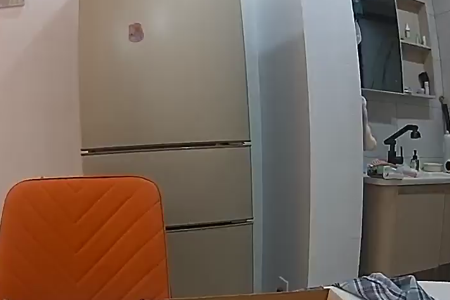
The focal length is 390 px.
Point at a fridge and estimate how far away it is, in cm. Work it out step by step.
Location: (161, 39)
Endpoints: (80, 106), (247, 101)
Span in pixels = sqrt((247 - 80)^2 + (106 - 101)^2) = 167 px
Physical span ≈ 50.0 cm
Distance = focal length * physical span / span in pixels = 390 * 50.0 / 167 = 116.8 cm
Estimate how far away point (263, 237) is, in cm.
176.2
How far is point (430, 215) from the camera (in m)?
1.414
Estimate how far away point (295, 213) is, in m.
1.448
